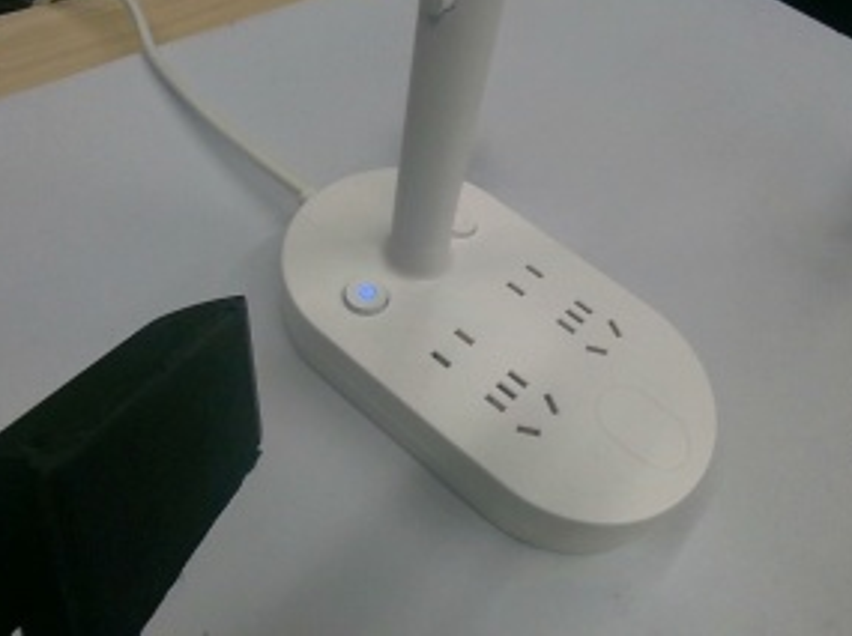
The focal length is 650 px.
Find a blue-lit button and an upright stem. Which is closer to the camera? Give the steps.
Blue-lit button: pixel (363, 291), depth: about 23.1 cm
Upright stem: pixel (443, 114), depth: about 18.7 cm
Comparison: 18.7 < 23.1
Closer to the camera: upright stem
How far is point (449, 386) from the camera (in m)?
0.217
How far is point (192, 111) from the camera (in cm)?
31.6
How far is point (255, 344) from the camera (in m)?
0.245
